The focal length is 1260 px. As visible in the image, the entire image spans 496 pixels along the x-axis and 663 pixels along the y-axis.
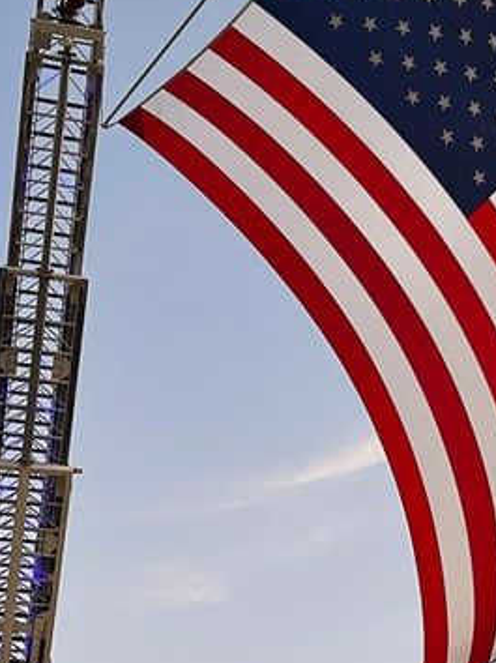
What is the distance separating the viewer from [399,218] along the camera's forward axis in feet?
30.1

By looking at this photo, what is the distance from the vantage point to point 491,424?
9192 millimetres

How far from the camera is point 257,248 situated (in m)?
9.24

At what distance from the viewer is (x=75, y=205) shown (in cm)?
1688

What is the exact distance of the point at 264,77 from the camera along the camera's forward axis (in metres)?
8.96

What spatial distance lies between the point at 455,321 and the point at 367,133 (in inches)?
57.6

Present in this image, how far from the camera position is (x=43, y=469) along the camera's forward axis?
17.1 meters

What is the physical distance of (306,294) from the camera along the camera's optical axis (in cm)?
923

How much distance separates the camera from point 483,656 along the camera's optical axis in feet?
29.1

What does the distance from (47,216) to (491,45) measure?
8.58 m

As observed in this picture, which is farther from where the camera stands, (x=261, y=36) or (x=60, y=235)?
(x=60, y=235)

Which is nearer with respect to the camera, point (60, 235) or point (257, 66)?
point (257, 66)

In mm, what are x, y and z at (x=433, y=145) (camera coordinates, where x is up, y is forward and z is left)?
(1309, 9192, -1321)

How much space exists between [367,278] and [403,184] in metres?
0.70

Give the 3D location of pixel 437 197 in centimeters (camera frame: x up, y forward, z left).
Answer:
(94, 919, -135)

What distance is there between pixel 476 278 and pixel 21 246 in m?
8.98

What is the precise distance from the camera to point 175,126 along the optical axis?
8.90 m

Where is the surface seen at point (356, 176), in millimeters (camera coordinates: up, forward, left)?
(1080, 9149, -773)

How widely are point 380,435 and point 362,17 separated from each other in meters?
2.92

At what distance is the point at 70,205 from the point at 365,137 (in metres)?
8.39
